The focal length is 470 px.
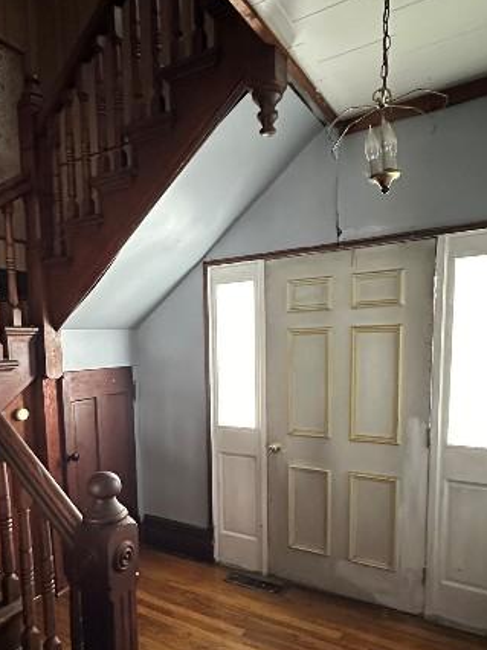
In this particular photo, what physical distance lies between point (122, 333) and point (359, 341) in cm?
168

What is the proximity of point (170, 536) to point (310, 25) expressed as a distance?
10.3 feet

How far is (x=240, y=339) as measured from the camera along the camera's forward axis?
127 inches

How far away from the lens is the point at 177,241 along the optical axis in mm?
2853

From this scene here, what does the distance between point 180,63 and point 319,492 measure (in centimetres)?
240

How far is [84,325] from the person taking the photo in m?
3.03

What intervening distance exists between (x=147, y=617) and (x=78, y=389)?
1481mm

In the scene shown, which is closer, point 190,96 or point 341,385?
point 190,96

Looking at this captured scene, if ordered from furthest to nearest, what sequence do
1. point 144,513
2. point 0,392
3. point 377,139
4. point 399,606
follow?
point 144,513
point 399,606
point 0,392
point 377,139

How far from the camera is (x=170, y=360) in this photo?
11.2ft

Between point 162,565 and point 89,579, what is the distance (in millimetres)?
1994

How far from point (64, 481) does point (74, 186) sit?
1753 millimetres

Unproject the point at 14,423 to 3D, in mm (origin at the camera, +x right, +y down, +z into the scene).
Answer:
(-1328, 574, 2509)

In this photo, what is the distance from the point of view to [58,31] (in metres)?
3.72

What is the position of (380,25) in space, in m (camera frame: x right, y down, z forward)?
(0.48, -1.08, 2.04)

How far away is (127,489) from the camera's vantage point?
3370 mm

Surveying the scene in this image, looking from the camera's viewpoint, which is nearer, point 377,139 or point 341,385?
point 377,139

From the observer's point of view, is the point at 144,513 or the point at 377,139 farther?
the point at 144,513

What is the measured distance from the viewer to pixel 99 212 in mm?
2348

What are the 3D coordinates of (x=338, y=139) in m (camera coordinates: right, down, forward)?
(0.49, -1.00, 2.95)

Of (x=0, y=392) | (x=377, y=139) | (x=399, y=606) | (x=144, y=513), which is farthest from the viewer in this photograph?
(x=144, y=513)

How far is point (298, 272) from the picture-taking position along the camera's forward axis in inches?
119

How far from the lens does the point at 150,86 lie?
244cm
